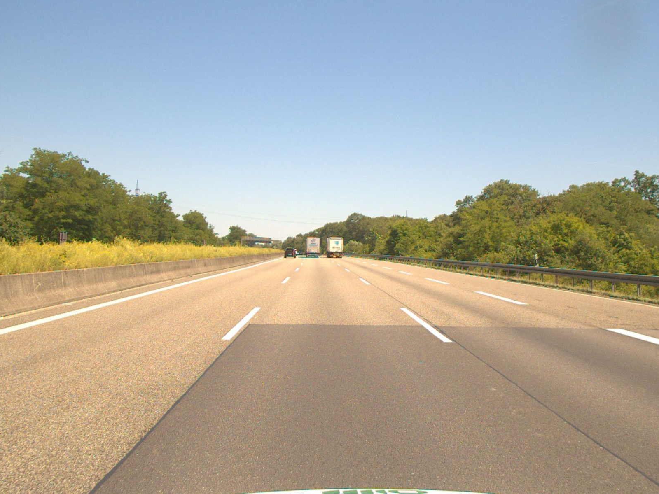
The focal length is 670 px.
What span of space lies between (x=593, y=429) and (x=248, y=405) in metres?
3.18

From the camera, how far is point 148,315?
48.7 ft

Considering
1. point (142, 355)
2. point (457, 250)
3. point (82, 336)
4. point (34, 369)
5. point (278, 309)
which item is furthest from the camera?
point (457, 250)

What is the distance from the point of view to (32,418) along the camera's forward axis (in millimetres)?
5972

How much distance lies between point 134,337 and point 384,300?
9835mm

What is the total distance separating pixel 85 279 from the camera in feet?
65.2

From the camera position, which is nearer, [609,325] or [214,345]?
[214,345]

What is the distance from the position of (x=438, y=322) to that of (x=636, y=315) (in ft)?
17.9

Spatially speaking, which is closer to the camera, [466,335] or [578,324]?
[466,335]

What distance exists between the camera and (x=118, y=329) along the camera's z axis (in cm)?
1221

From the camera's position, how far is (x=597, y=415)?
20.4ft

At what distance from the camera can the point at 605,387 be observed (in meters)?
7.46

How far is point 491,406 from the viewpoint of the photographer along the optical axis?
21.6 ft

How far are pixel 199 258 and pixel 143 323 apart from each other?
26929 mm

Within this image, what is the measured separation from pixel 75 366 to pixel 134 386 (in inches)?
60.9

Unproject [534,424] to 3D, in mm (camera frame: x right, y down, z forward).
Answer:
(1821, 1506, 5891)

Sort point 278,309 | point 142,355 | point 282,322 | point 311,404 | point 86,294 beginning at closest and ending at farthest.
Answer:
1. point 311,404
2. point 142,355
3. point 282,322
4. point 278,309
5. point 86,294

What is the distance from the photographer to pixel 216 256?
1836 inches

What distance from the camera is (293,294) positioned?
2164cm

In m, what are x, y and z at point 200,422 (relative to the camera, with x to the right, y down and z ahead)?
(-1.13, 1.46, 5.85)

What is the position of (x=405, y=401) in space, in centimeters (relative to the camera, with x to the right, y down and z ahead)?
(77, 148, 667)

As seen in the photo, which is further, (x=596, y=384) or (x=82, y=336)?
(x=82, y=336)

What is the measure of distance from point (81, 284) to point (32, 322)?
6.47 m
